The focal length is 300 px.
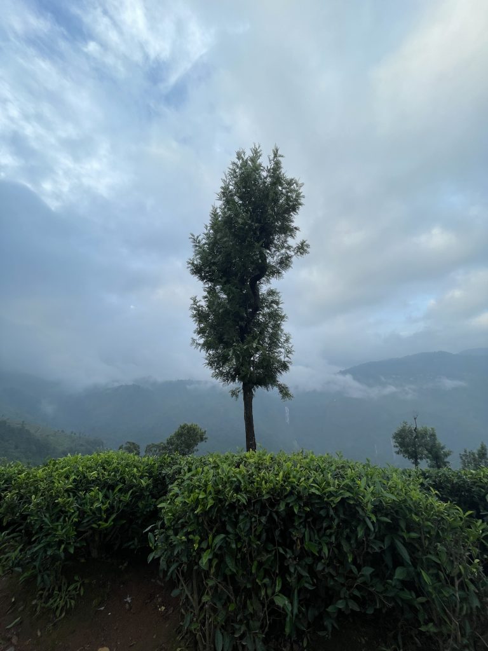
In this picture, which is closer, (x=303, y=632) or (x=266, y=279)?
(x=303, y=632)

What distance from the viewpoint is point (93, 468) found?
4.66 meters

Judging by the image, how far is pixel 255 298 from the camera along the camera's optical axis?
40.2ft

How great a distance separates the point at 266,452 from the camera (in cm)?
452

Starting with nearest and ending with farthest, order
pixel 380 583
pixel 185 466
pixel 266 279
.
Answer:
pixel 380 583, pixel 185 466, pixel 266 279

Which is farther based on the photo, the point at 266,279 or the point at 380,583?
the point at 266,279

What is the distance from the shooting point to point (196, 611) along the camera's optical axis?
3160 mm

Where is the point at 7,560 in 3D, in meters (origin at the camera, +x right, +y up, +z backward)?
(-3.27, -3.25, -4.21)

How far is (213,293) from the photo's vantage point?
39.9 feet

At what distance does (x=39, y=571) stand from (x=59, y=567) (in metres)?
0.23

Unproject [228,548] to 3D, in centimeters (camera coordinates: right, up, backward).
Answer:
(-16, -225, -307)

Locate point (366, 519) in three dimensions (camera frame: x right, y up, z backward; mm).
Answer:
(1189, -1880, -2963)

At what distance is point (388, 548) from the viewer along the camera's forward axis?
3053 millimetres

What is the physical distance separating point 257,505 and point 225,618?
1.13m

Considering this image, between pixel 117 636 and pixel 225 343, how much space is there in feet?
28.7

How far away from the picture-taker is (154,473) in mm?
4648

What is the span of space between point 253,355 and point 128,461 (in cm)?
664

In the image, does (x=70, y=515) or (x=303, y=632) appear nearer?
(x=303, y=632)

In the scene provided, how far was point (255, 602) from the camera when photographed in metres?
2.98

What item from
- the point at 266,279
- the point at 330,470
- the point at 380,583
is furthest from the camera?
the point at 266,279

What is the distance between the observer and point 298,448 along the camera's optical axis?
5.02 m

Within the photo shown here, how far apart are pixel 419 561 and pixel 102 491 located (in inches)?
153

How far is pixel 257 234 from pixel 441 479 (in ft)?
30.9
